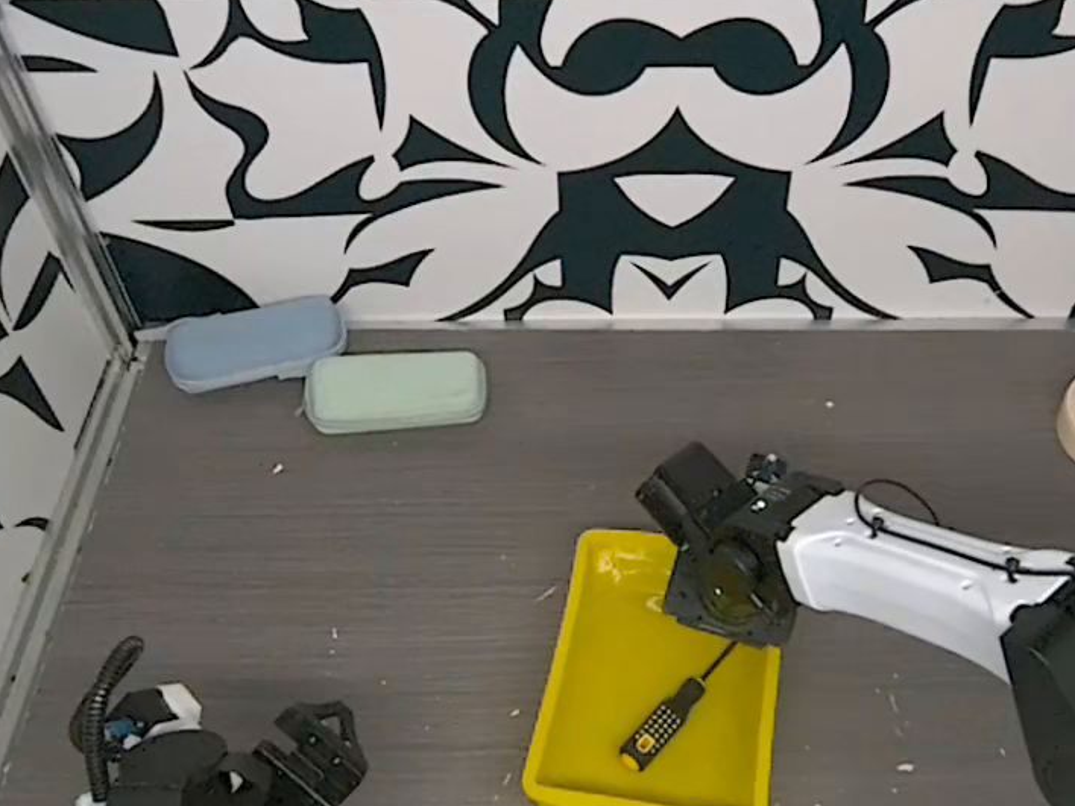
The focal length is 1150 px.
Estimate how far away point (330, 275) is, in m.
1.23
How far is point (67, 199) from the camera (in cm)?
112.2
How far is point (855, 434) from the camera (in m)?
1.14
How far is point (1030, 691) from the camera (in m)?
0.55
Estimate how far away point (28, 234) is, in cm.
111.4
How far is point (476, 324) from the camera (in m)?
1.27
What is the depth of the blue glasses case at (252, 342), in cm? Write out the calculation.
Endpoints: (162, 361), (343, 323)
Actual span ≈ 18.4 cm
Apparent span = √((343 − 162)² + (361 − 323)²) = 185 px
Distance from the camera = focal length × actual span / apparent span = 1150 × 18.4 / 185 = 114.4 cm
